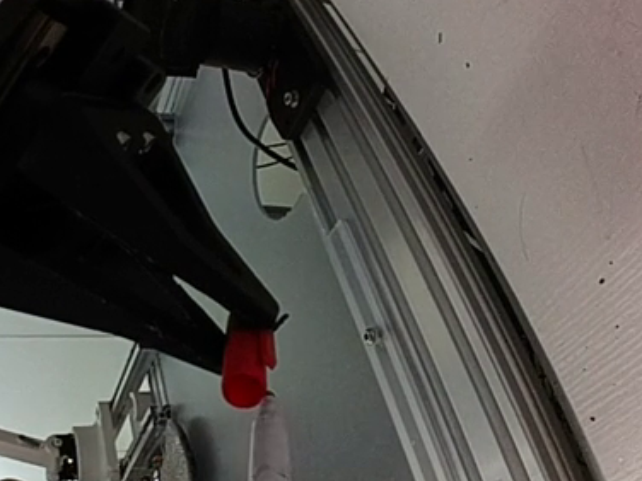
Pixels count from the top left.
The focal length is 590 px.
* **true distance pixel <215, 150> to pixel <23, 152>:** 0.50m
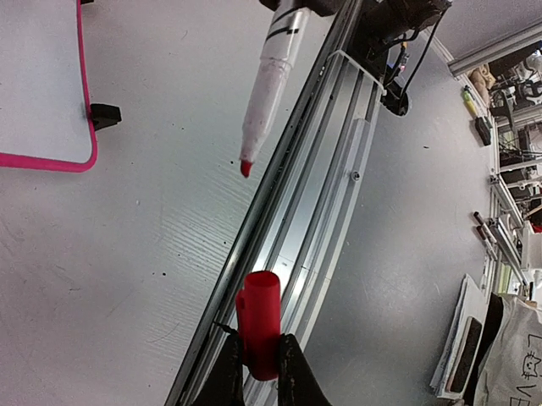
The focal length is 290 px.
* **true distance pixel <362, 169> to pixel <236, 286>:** 0.20m
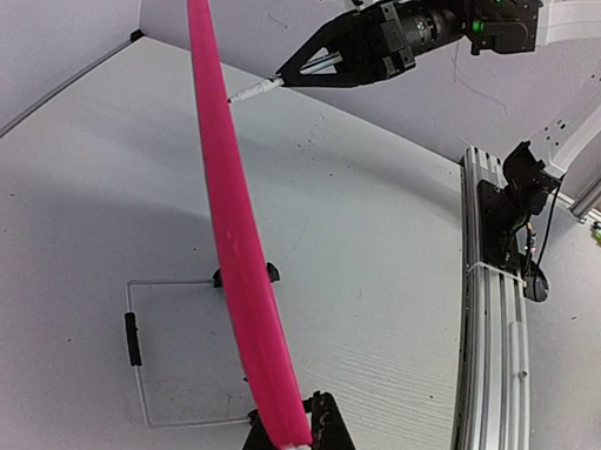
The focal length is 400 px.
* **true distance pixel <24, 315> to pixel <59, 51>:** 0.46m
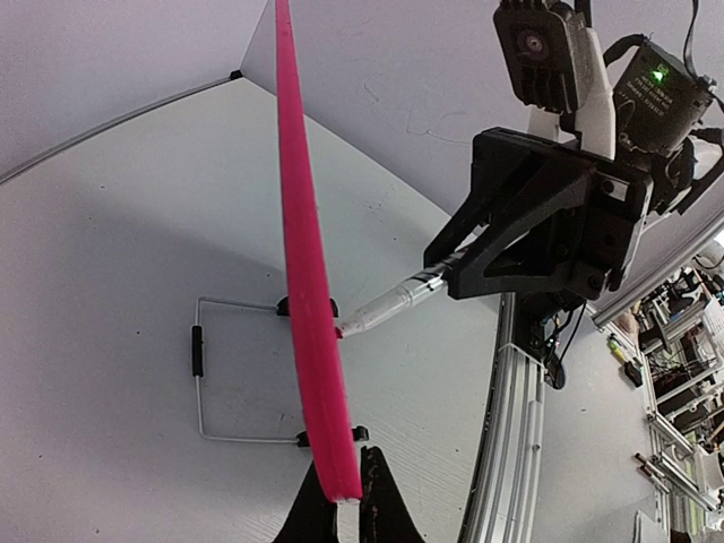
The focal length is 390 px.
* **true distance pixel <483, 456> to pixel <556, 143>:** 0.42m
